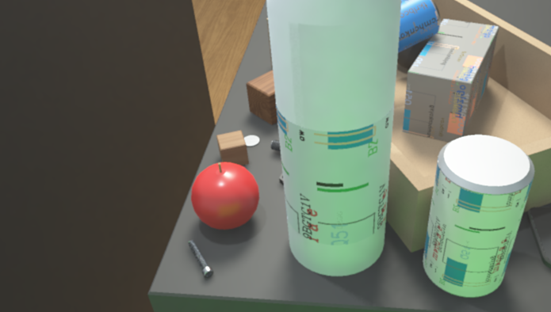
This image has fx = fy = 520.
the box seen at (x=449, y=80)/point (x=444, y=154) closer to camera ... Point (x=444, y=154).
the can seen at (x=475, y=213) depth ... 36 centimetres.
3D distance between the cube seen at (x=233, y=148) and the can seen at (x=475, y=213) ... 28 centimetres.
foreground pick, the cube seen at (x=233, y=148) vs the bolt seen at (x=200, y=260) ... The bolt.
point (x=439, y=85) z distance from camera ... 54 centimetres.
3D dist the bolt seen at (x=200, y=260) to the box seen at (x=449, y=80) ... 31 centimetres.
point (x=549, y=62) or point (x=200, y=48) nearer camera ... Point (x=549, y=62).
